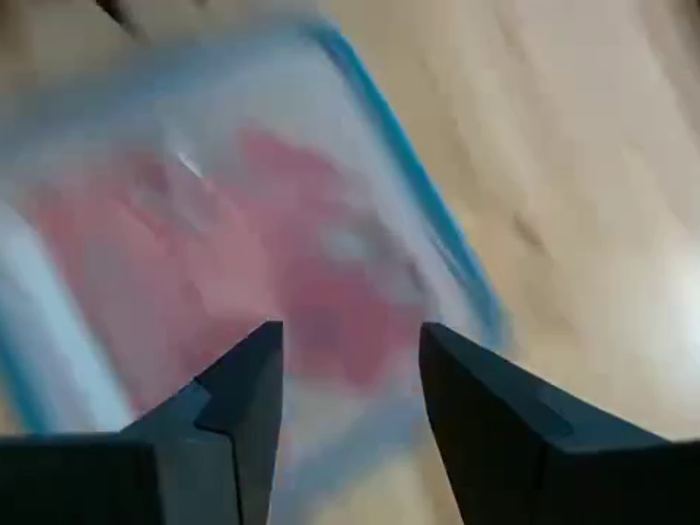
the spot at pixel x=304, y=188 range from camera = 26 cm.
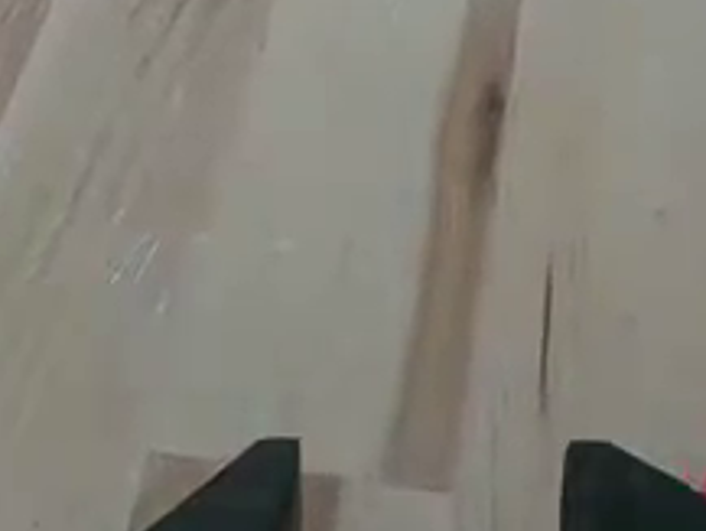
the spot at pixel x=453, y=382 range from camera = 15 cm.
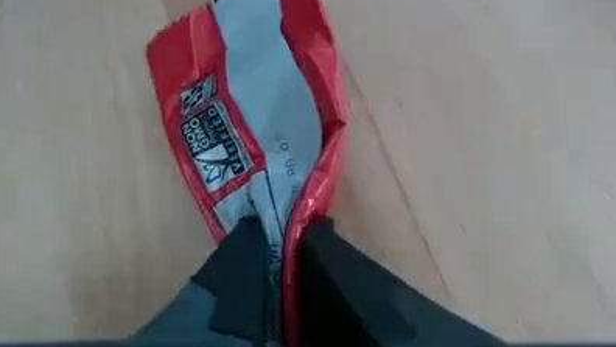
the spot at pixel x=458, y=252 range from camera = 12 cm.
